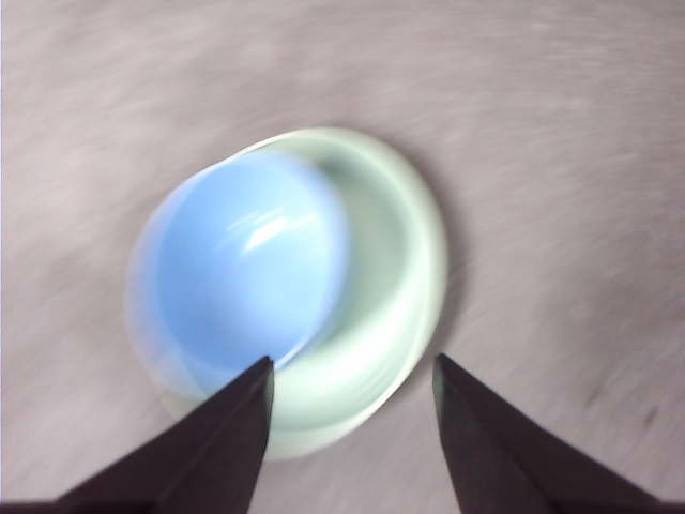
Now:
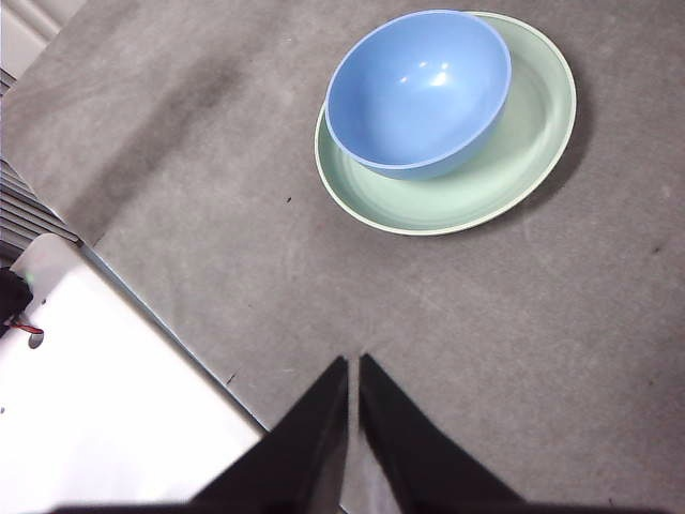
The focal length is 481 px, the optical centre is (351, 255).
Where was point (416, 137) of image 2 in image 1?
[272, 301]
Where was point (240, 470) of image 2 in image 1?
on the gripper
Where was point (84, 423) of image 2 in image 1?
out of view
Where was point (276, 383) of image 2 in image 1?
out of view
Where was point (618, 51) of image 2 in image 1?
[468, 135]
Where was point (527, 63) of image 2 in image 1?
[369, 178]
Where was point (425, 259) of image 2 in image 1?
[321, 466]
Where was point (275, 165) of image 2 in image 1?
[128, 367]
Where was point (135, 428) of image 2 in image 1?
out of view
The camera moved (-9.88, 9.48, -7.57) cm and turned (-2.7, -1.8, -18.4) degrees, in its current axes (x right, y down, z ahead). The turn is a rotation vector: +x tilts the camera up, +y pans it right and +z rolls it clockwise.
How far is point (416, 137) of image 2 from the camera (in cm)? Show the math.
In image 1: (272, 301)
Lens distortion: small
Without the rotation = (272, 301) rotated by (2.7, 1.8, 18.4) degrees = (281, 254)
Disparity in x = 281 − 416 = -135 px
Pixels from centre = 281 − 351 = -70 px
Depth = (focal length × move right − pixels from centre × move ahead) ÷ disparity = (481 × (-9.88) − (-70) × (-7.57)) ÷ (-135) = (-4752.28 − 529.9) ÷ (-135) = -5282.18 ÷ (-135) = 39.1 cm
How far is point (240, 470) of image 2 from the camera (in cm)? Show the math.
In image 1: it moves with the camera, so can't triangulate
Depth ≈ 7.4 cm
